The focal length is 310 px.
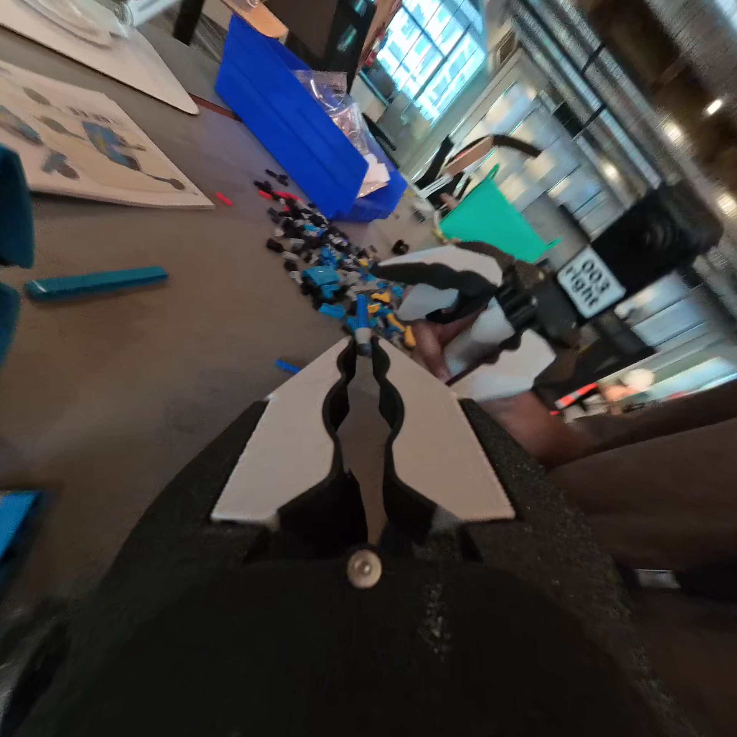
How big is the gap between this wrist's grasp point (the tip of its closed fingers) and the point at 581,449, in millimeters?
330

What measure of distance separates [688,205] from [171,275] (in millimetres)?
313

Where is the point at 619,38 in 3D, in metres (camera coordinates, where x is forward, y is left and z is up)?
(3.524, -2.859, 3.760)

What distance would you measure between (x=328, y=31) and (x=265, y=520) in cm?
57.6

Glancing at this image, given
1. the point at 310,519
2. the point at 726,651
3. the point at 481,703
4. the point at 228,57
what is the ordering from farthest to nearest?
the point at 228,57
the point at 726,651
the point at 310,519
the point at 481,703

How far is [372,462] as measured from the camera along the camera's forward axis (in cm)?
25.3

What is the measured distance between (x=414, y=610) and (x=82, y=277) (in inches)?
8.68

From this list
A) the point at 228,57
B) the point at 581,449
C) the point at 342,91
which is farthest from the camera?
the point at 342,91

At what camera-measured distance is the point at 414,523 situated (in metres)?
0.072

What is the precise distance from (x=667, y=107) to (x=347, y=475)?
5.704 meters

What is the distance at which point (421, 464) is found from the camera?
75 millimetres

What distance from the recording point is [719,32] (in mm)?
2213

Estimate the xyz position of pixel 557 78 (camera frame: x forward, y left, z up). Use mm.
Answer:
(4451, -2716, 4175)

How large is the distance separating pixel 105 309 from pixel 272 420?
159 mm

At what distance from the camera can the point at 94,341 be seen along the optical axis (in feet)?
0.531

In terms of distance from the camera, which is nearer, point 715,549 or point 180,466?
point 180,466

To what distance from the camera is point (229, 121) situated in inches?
17.62

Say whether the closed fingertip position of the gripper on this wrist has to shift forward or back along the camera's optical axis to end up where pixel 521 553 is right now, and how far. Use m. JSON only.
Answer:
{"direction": "back", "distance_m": 0.095}

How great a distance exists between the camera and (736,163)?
3.495 metres

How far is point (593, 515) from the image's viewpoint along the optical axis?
0.253 metres

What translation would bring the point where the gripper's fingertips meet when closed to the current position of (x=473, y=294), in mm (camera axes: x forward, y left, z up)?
(46, -67, 33)

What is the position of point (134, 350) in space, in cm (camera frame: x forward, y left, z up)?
(17.3, 13.1, 1.0)

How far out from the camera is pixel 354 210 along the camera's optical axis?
0.496 metres

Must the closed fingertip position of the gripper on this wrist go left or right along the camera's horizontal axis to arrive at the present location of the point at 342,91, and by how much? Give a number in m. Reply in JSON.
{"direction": "left", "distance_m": 0.046}

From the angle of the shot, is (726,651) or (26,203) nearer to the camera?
(26,203)

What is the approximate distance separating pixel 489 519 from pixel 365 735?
0.126 feet

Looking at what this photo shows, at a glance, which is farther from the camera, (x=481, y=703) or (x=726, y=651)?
(x=726, y=651)
